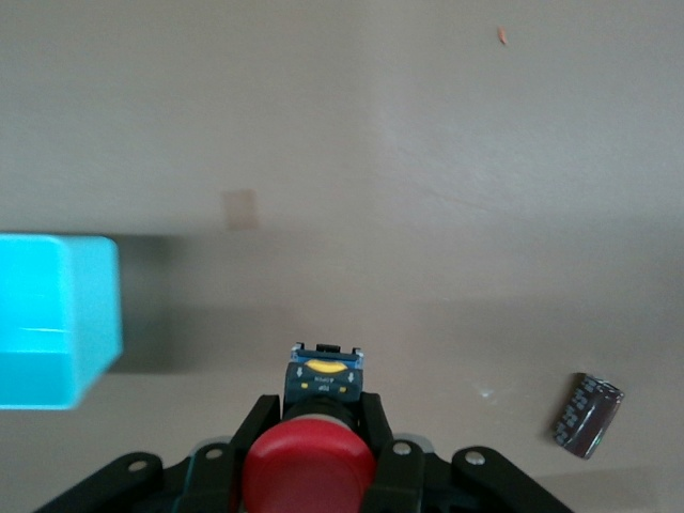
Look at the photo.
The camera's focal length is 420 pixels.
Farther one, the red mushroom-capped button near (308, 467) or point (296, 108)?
point (296, 108)
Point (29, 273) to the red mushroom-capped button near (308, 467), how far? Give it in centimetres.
31.0
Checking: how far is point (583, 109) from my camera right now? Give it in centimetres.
30.7
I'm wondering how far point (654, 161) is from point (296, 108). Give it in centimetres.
27.6
